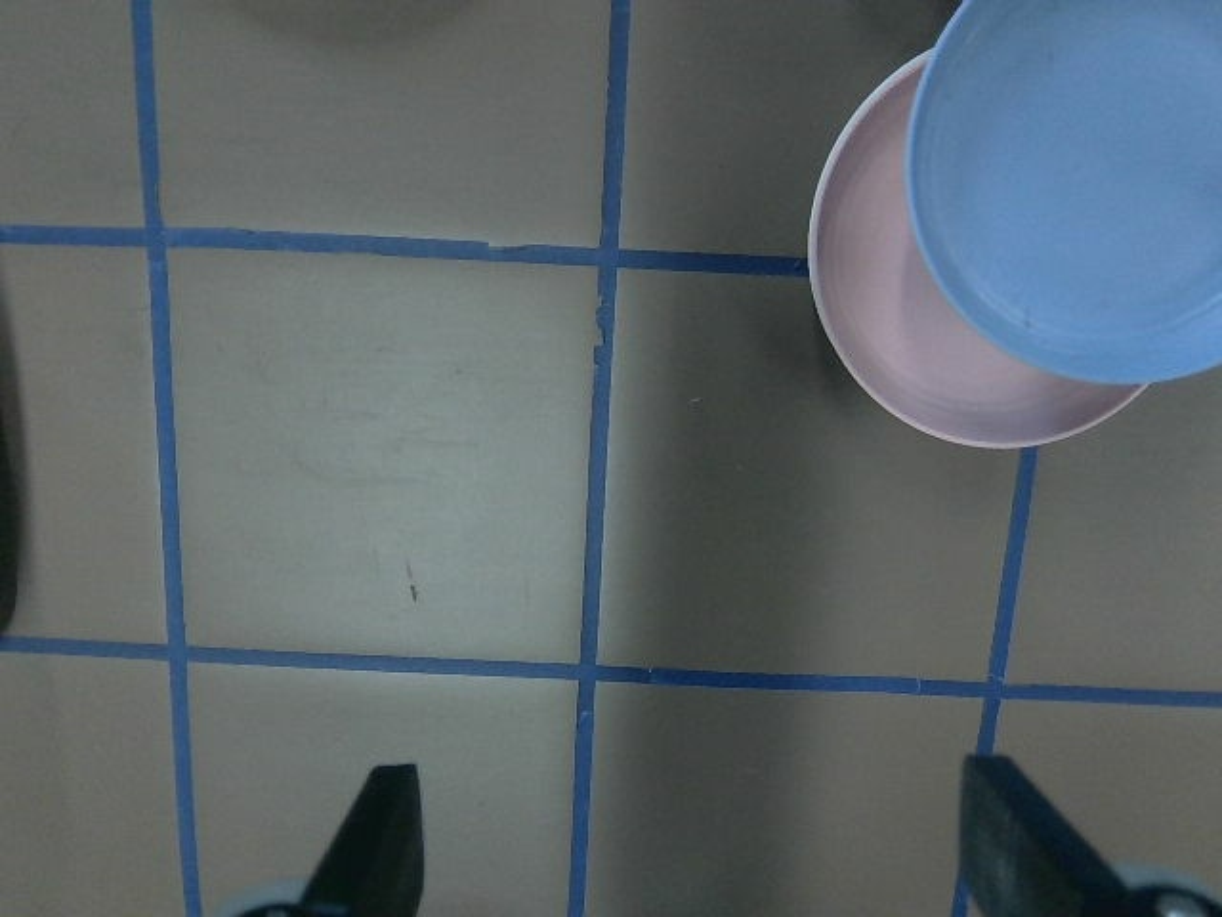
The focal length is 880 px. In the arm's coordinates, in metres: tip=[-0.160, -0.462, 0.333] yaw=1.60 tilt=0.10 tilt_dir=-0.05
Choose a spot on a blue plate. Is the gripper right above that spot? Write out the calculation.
Blue plate: at (1066, 134)
Spot straight below the gripper: (643, 437)
Error right in the picture ≈ 0.198 m
Error up in the picture ≈ 0.153 m
Picture right, in the arm's axes = (cos(yaw), sin(yaw)) = (cos(1.60), sin(1.60)) = (-0.029, 1.000)
Picture up, in the arm's axes = (-sin(yaw), cos(yaw)) = (-1.000, -0.029)
Move = error right × picture right + error up × picture up = 0.198 × (-0.029, 1.000) + 0.153 × (-1.000, -0.029) = (-0.159, 0.194) m
Goal = tip + move = (-0.160, -0.462) + (-0.159, 0.194) = (-0.319, -0.268) m
Length of the move = √((-0.159)² + 0.194²) = 0.251 m
Lined up (within 0.02 m)? 0.251 ≥ 0.02, so no
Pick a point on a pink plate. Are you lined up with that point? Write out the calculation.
Pink plate: at (905, 344)
Spot straight below the gripper: (643, 437)
Error right in the picture ≈ 0.141 m
Error up in the picture ≈ 0.052 m
Picture right, in the arm's axes = (cos(yaw), sin(yaw)) = (cos(1.60), sin(1.60)) = (-0.029, 1.000)
Picture up, in the arm's axes = (-sin(yaw), cos(yaw)) = (-1.000, -0.029)
Move = error right × picture right + error up × picture up = 0.141 × (-0.029, 1.000) + 0.052 × (-1.000, -0.029) = (-0.056, 0.139) m
Goal = tip + move = (-0.160, -0.462) + (-0.056, 0.139) = (-0.216, -0.323) m
Length of the move = √((-0.056)² + 0.139²) = 0.150 m
Lined up (within 0.02 m)? 0.150 ≥ 0.02, so no
